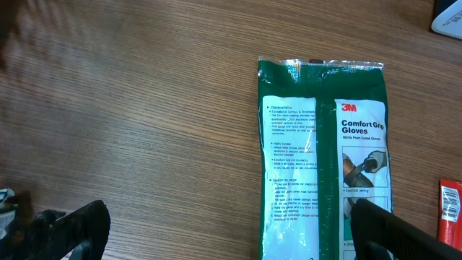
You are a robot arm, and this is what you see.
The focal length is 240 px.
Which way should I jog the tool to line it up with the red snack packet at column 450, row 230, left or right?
I'd say right.

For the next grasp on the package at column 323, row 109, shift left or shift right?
Should be right.

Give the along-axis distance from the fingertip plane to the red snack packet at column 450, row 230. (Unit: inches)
Still 3.7 in.

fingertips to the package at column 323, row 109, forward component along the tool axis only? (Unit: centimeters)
Estimated 14.6 cm.

